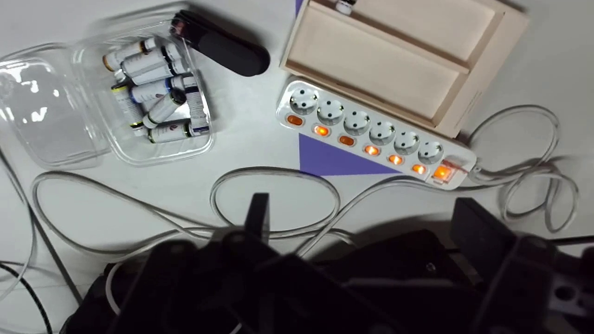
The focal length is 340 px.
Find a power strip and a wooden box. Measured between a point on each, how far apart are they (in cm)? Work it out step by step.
Power strip: pixel (318, 112), depth ≈ 49.7 cm
Wooden box: pixel (411, 54), depth ≈ 48.4 cm
Gap across the image ≈ 15.4 cm
Depth gap = 49.7 − 48.4 = 1.3 cm
Total distance = √(gap across the image² + depth gap²) = √(15.4² + 1.3²) = 15.5 cm
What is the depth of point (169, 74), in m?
0.477
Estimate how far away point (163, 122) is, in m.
0.527
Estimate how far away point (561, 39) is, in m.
0.483
